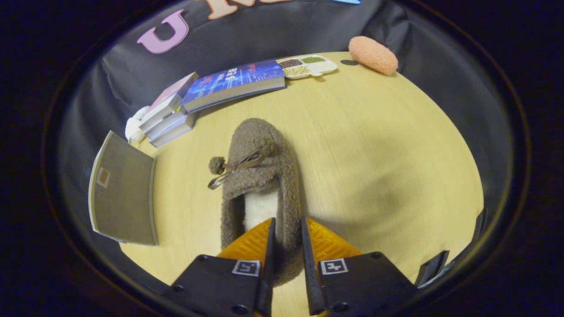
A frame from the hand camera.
Going by depth from the camera, is the spot at pixel (280, 59) the nearer one relative to the spot at pixel (416, 120)? True or false? false
So is the spot at pixel (218, 191) further from the camera than 500 mm, would you say? True or false? false
If you measured from the camera, would the spot at pixel (264, 203) or the spot at pixel (248, 69) be closer? Looks like the spot at pixel (264, 203).
Out of the spot at pixel (299, 158) and the spot at pixel (219, 159), which one is the farther away? The spot at pixel (299, 158) is further away.
How far is the spot at pixel (248, 69) located from the spot at pixel (416, 120) in mm? roughly 453 mm
I want to know how far the spot at pixel (299, 158) is from the spot at pixel (219, 159). Use mm. approx 117 mm
